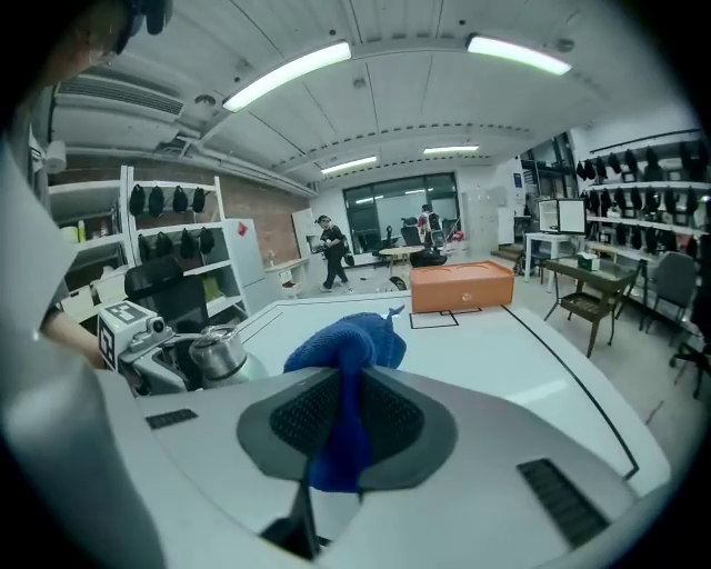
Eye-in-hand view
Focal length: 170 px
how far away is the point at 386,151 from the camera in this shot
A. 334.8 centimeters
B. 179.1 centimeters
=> A
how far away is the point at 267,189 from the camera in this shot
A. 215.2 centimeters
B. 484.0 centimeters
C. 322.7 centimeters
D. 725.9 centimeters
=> C
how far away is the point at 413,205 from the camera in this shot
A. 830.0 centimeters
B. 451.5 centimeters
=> B
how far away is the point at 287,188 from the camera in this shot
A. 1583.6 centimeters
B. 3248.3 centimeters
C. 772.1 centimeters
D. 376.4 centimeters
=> D
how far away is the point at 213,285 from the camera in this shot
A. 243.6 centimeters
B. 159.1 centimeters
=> B
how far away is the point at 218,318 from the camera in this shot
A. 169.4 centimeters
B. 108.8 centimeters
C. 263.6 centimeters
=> A
